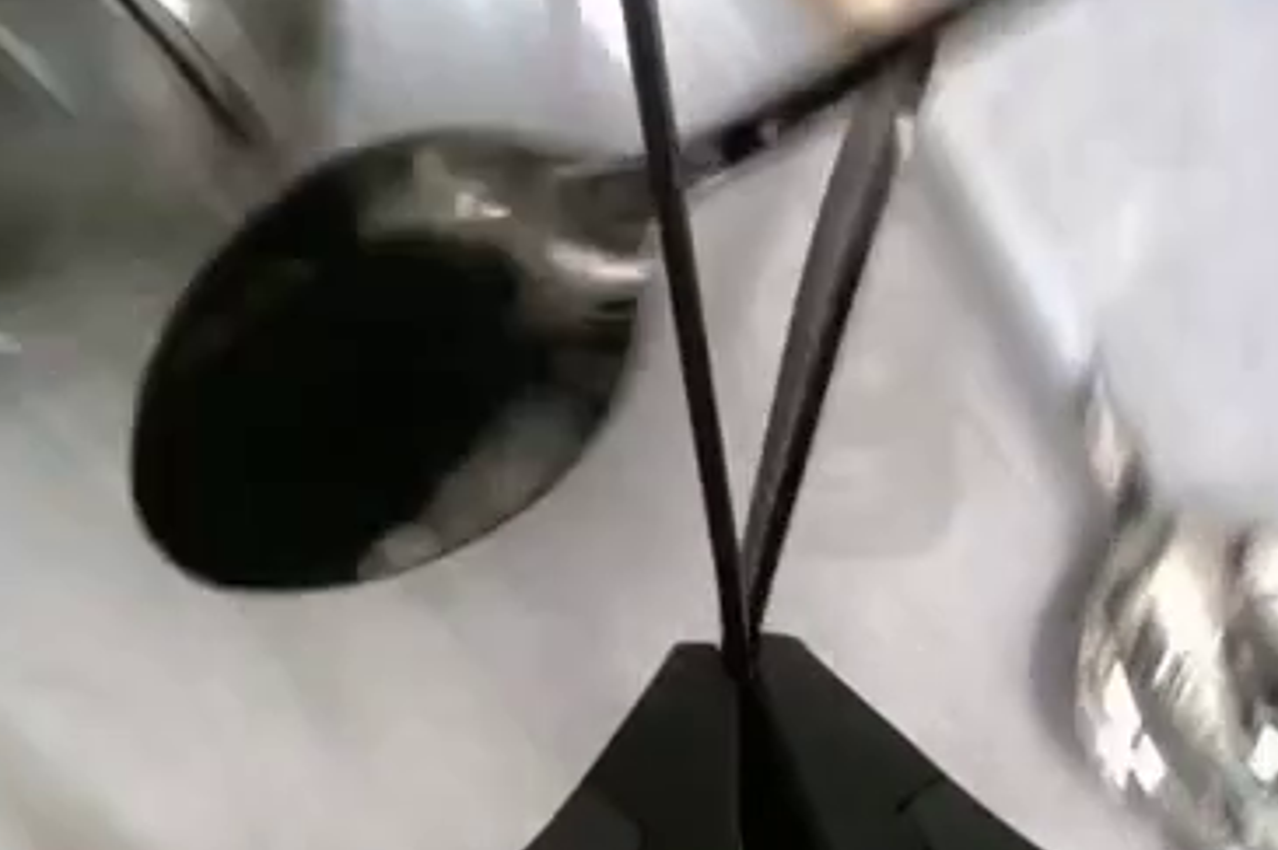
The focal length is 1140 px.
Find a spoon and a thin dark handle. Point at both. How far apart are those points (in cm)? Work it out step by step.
Spoon: pixel (1255, 725), depth ≈ 15.0 cm
Thin dark handle: pixel (873, 148), depth ≈ 12.4 cm
Offset across the image ≈ 8.9 cm
Depth offset = 15.0 − 12.4 = 2.6 cm
Distance = √(offset across the image² + depth offset²) = √(8.9² + 2.6²) = 9.3 cm
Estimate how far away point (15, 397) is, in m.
0.122
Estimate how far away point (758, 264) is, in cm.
12.6
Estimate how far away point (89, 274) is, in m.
0.119
